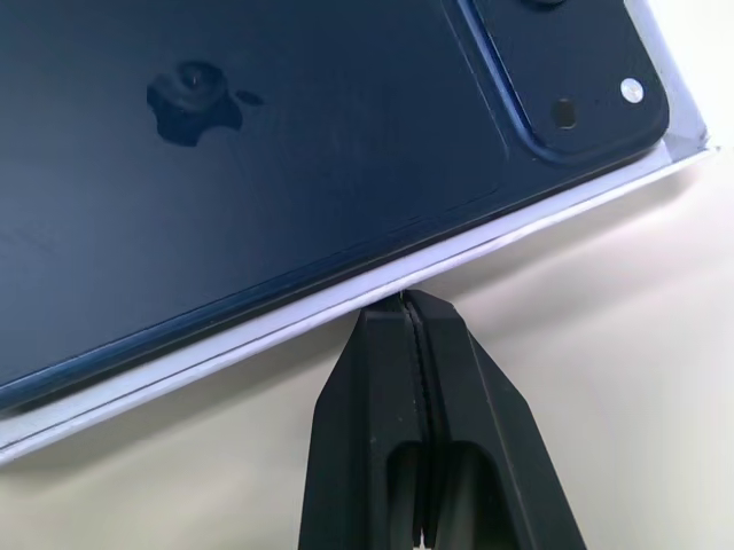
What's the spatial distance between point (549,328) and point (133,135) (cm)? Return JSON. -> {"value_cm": 10.9}
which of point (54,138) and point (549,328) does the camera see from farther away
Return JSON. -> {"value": "point (549,328)"}
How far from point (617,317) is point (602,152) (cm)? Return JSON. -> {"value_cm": 5.1}
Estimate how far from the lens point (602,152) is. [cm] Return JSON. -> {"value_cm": 10.2}
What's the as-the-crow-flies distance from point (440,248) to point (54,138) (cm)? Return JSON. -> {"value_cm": 7.5}
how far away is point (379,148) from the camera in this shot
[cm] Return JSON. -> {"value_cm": 9.0}
